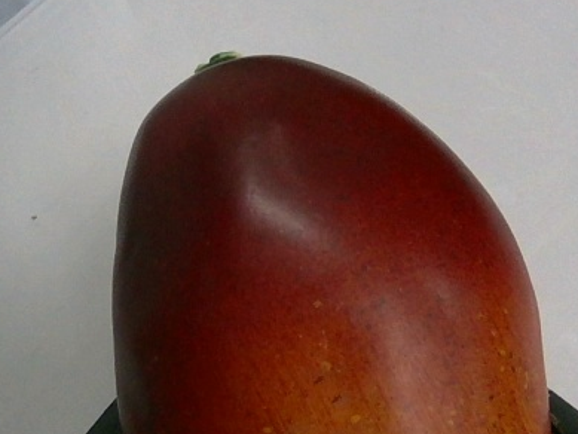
Q1. Find the depth of the point at [5, 193]. Measure in mm. Number only.
A1. 166

Q2. Find the depth of the point at [162, 317]. Measure in mm. Number only.
A2. 69

Q3. Find the depth of the point at [132, 283]. Measure in mm. Number only.
A3. 74

Q4. Find the depth of the point at [294, 259]. Measure in mm. Number only.
A4. 67

Q5. Find the depth of the point at [332, 131]. Measure in mm. Number only.
A5. 77

Q6. Find the depth of the point at [5, 354]. Measure in mm. Number only.
A6. 147

Q7. For this image, determine the depth of the point at [482, 366]. Measure in mm. Number only.
A7. 67

Q8. Estimate the distance that separates the point at [162, 317] and the point at [482, 366]. Measure in mm. Number only.
A8. 37

